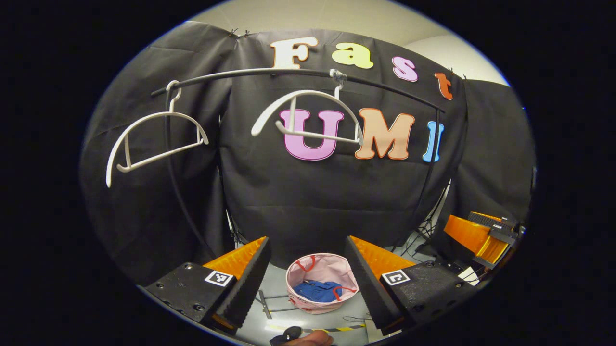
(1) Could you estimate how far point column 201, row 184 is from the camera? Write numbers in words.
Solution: Sixty-two centimetres.
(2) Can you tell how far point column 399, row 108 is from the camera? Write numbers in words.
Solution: Sixty-six centimetres.
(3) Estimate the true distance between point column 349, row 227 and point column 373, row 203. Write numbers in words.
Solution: Twenty-three centimetres.
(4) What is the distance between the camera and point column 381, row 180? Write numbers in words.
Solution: Eighty-one centimetres.
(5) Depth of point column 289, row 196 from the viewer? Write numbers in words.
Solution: Eighty-three centimetres.
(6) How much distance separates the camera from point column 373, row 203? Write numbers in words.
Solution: Eighty-four centimetres.
